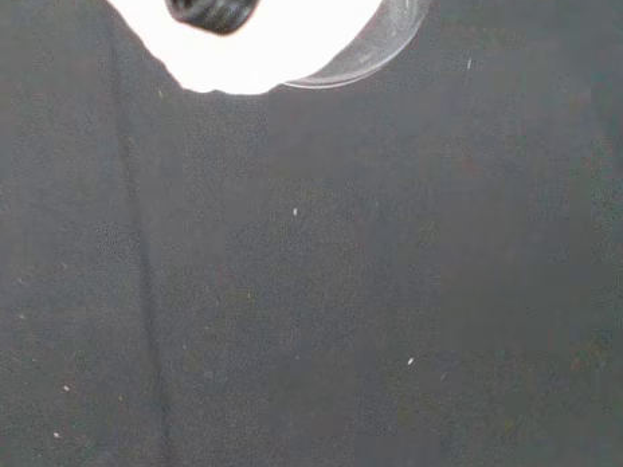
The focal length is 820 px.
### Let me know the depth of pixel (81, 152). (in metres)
about 0.369 metres

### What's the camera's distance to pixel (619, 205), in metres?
about 0.385 metres

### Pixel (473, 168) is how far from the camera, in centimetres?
about 38.5 centimetres

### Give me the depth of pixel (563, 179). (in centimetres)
about 38.7 centimetres

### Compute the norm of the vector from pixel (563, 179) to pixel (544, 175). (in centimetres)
about 0.9 centimetres

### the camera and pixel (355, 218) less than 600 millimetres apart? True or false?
true

